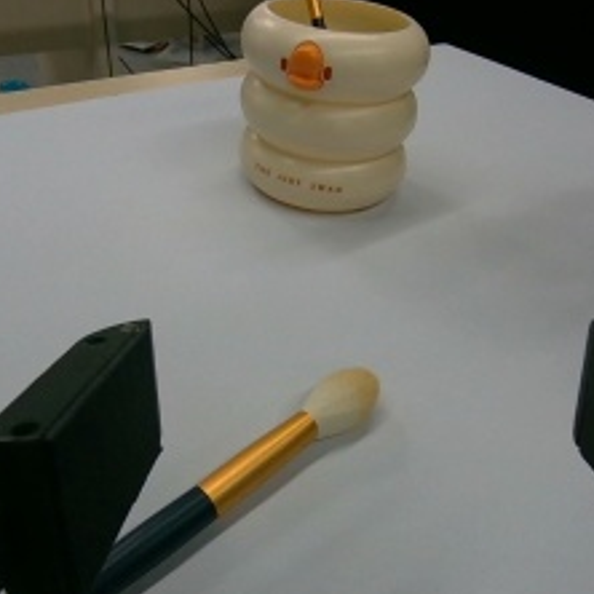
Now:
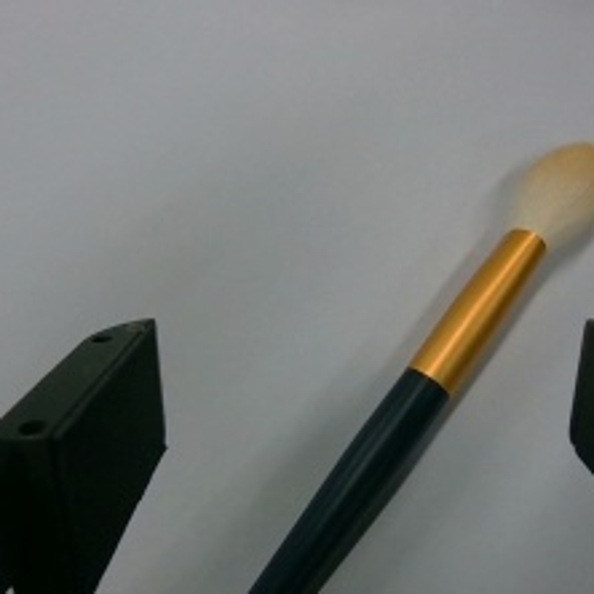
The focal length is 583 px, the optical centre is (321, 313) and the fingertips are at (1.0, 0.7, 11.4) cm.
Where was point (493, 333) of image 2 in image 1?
[267, 481]
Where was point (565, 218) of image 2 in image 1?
[334, 408]
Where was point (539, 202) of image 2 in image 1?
[318, 397]
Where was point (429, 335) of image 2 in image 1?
[219, 467]
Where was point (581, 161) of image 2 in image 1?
[354, 376]
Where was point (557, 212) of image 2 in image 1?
[328, 404]
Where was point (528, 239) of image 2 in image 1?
[304, 417]
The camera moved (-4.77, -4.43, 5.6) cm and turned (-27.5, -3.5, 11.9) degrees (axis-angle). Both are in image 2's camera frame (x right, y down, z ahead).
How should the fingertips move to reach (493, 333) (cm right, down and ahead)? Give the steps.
Same point in image 1: (267, 481)
Lens distortion: small
Without the rotation = (267, 481) rotated by (27.5, 3.5, -11.9) degrees = (310, 201)
Disparity in x = 310 - 493 = -183 px
Pixels from centre = 310 - 321 = -11 px
Depth = (focal length × move right - pixels from centre × move ahead) / disparity = (583 × (-4.77) - (-11) × 5.6) / (-183) = (-2780.91 - (-61.6)) / (-183) = -2719.31 / (-183) = 14.9 cm
Right of the camera = (x - centre x) × depth / focal length = (493 - 321) × 14.9 / 583 = 4.4 cm
Down from the camera = (y - centre y) × depth / focal length = (333 - 313) × 14.9 / 583 = 0.5 cm
From the fingertips = (right, down, depth) - fingertips = (4.4, 0.5, 14.9) - (1.0, 0.7, 11.4) = (3.4, -0.2, 3.5) cm
Between the fingers? no
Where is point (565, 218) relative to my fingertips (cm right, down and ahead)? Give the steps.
Same point in image 1: (334, 408)
Lens distortion: small
Without the rotation = (334, 408) rotated by (27.5, 3.5, -11.9) degrees = (361, 114)
Disparity in x = 361 - 565 = -204 px
Pixels from centre = 361 - 321 = 40 px
Depth = (focal length × move right - pixels from centre × move ahead) / disparity = (583 × (-4.77) - 40 × 5.6) / (-204) = (-2780.91 - 224) / (-204) = -3004.91 / (-204) = 14.7 cm
Right of the camera = (x - centre x) × depth / focal length = (565 - 321) × 14.7 / 583 = 6.2 cm
Down from the camera = (y - centre y) × depth / focal length = (218 - 313) × 14.7 / 583 = -2.4 cm
From the fingertips = (right, down, depth) - fingertips = (6.2, -2.4, 14.7) - (1.0, 0.7, 11.4) = (5.2, -3.1, 3.3) cm
Between the fingers? no
